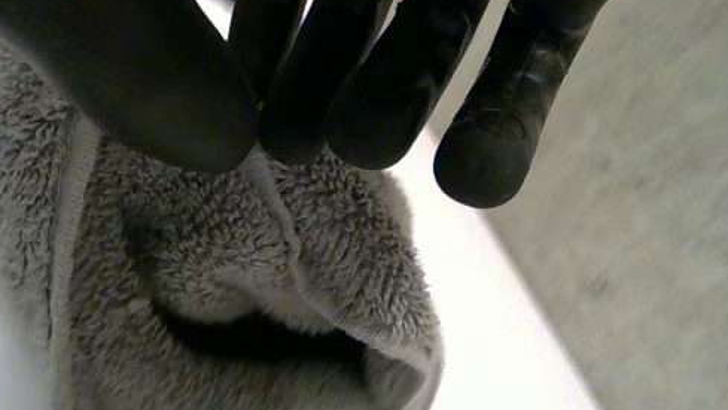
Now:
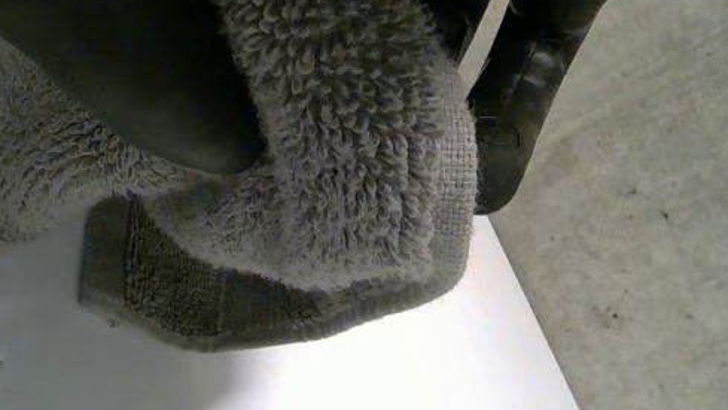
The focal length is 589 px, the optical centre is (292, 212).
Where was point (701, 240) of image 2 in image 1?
[676, 204]
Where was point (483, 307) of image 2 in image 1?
[467, 291]
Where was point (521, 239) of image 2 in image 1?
[509, 222]
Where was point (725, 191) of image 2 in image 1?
[692, 154]
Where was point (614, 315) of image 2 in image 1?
[602, 285]
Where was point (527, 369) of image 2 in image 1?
[519, 344]
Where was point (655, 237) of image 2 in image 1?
[633, 206]
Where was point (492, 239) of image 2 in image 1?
[480, 226]
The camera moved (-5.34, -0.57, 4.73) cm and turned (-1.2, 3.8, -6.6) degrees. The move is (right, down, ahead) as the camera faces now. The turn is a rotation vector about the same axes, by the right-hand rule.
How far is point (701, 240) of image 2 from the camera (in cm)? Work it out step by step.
In image 1: (676, 204)
Lens distortion: small
Without the rotation = (676, 204) rotated by (1.2, -3.8, 6.6) degrees = (622, 232)
Shift in x = 622 − 701 = -79 px
Pixels from centre = 622 − 292 = 330 px
Depth = (focal length × move right − pixels from centre × move ahead) / shift = (589 × (-5.34) − 330 × 4.73) / (-79) = (-3145.26 − 1560.9) / (-79) = -4706.16 / (-79) = 59.6 cm
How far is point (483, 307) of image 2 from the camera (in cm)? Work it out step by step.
In image 1: (467, 291)
Lens distortion: small
Without the rotation = (467, 291) rotated by (1.2, -3.8, 6.6) degrees = (416, 294)
Shift in x = 416 − 483 = -67 px
Pixels from centre = 416 − 292 = 124 px
Depth = (focal length × move right − pixels from centre × move ahead) / shift = (589 × (-5.34) − 124 × 4.73) / (-67) = (-3145.26 − 586.52) / (-67) = -3731.78 / (-67) = 55.7 cm
